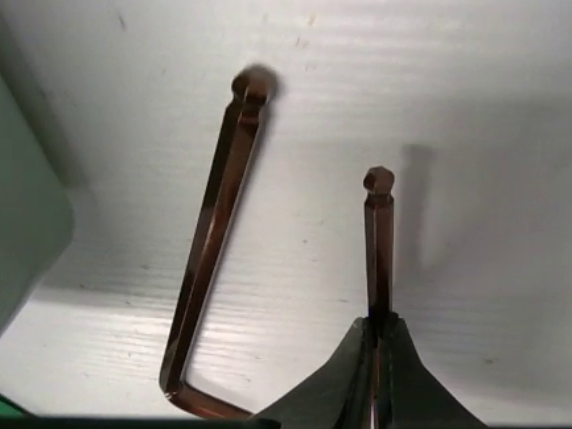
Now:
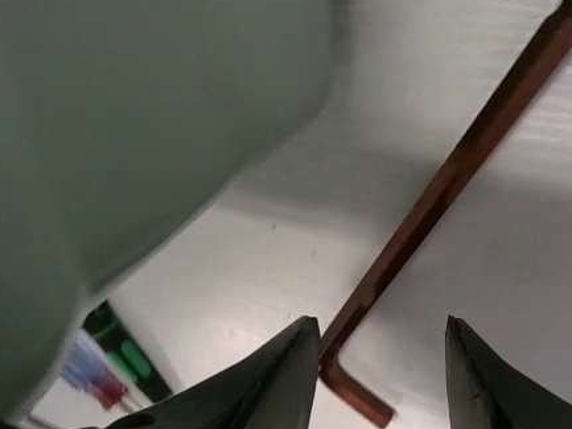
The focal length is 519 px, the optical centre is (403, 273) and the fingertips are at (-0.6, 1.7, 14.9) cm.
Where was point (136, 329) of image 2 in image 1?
[6, 390]
